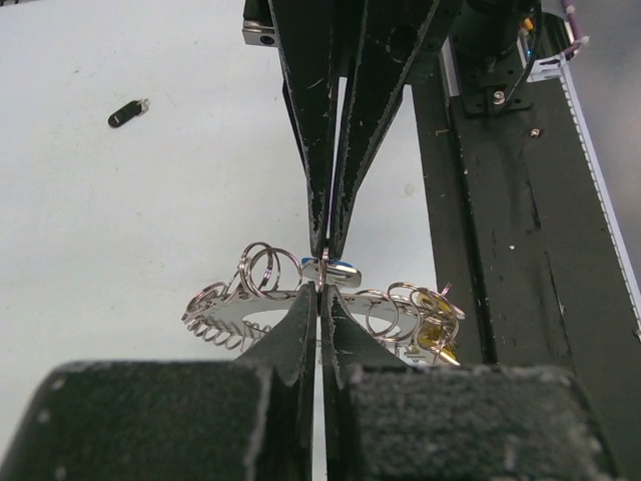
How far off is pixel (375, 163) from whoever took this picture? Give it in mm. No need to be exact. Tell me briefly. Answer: The z-distance from the camera to pixel (375, 163) is 434 mm.
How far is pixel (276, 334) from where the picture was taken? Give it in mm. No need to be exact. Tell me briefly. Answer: The distance between the lens and pixel (276, 334) is 94 mm.
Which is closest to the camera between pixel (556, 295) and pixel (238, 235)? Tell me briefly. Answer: For pixel (556, 295) versus pixel (238, 235), closer to the camera is pixel (556, 295).
